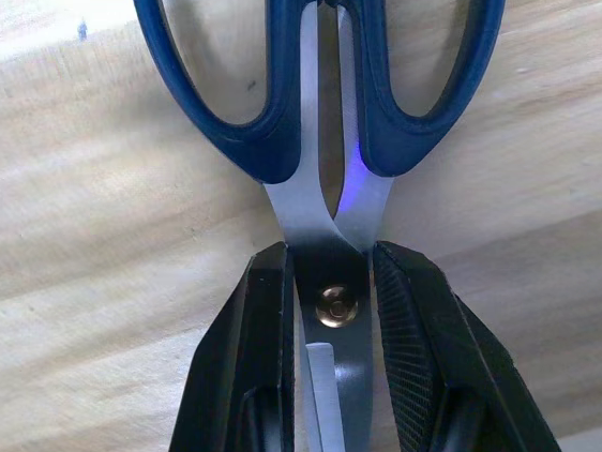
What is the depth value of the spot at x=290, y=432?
about 2.6 inches
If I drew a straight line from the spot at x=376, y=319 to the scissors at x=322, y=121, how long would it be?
about 2.1 inches
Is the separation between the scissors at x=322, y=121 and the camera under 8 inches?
yes
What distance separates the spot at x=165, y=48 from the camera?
about 3.2 inches
